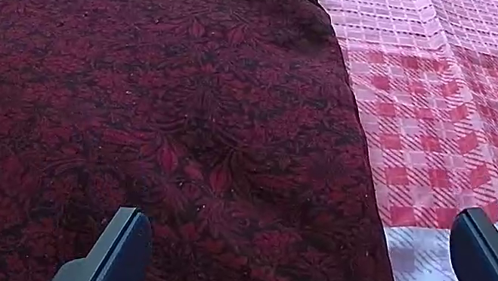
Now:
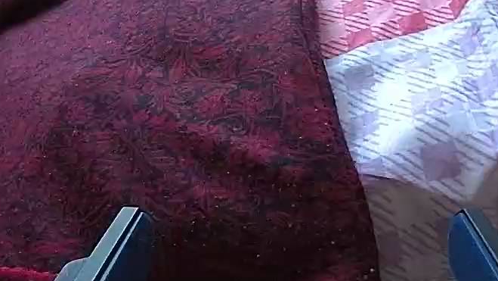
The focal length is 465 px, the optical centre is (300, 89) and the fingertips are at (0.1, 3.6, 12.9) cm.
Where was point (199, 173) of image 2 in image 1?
out of view
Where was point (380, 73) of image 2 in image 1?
[420, 261]
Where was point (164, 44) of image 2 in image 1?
[203, 135]
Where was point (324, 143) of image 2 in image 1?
out of view
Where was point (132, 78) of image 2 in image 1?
[168, 167]
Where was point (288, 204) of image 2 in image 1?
out of view
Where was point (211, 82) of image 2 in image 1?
[266, 216]
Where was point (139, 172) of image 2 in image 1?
out of view
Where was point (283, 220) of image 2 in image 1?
out of view
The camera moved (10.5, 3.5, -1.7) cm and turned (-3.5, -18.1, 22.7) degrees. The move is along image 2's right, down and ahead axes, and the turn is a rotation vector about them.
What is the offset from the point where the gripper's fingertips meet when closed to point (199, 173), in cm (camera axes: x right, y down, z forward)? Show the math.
Match in image 1: out of view, so can't triangulate
Estimated depth ≈ 16.6 cm
Right of the camera = (x − centre x) × depth / focal length = (199 − 300) × 16.6 / 465 = -3.6 cm
Down from the camera = (y − centre y) × depth / focal length = (173 − 89) × 16.6 / 465 = 3.0 cm
Offset = (right, down, depth) − fingertips = (-3.6, 3.0, 16.6) − (0.1, 3.6, 12.9) = (-3.7, -0.6, 3.7) cm
Between the fingers? no
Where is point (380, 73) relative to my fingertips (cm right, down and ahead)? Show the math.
Match in image 1: (420, 261)
Lens distortion: significant, but it mostly cancels in the depth
With the camera's turn undone = (420, 261) rotated by (3.5, 18.1, -22.7) degrees = (654, 156)
Disparity in x = 654 − 380 = 274 px
Pixels from centre = 654 − 300 = 354 px
Depth = (focal length × move right − pixels from centre × move ahead) / disparity = (465 × 10.5 − 354 × (-1.7)) / 274 = (4882.5 − (-601.8)) / 274 = 5484.3 / 274 = 20.0 cm
Right of the camera = (x − centre x) × depth / focal length = (380 − 300) × 20.0 / 465 = 3.4 cm
Down from the camera = (y − centre y) × depth / focal length = (73 − 89) × 20.0 / 465 = -0.7 cm
Offset = (right, down, depth) − fingertips = (3.4, -0.7, 20.0) − (0.1, 3.6, 12.9) = (3.3, -4.3, 7.1) cm
Between the fingers? no
